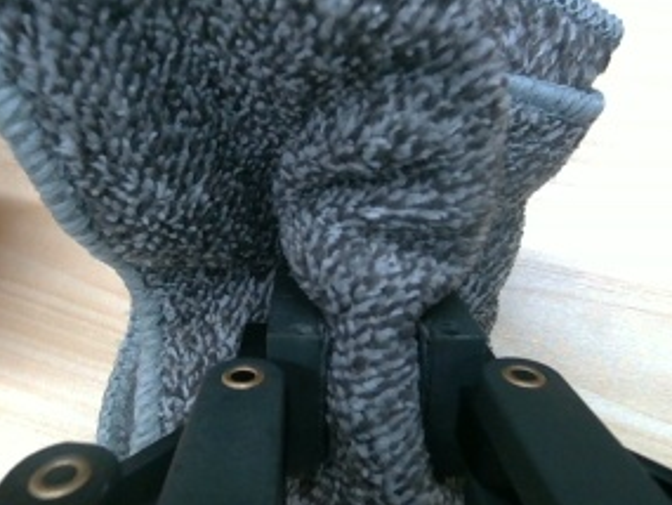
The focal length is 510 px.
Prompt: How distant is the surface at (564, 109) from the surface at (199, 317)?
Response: approximately 2.9 in

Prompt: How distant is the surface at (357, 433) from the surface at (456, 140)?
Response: approximately 1.7 in

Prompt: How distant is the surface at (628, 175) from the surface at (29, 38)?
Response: approximately 6.7 in

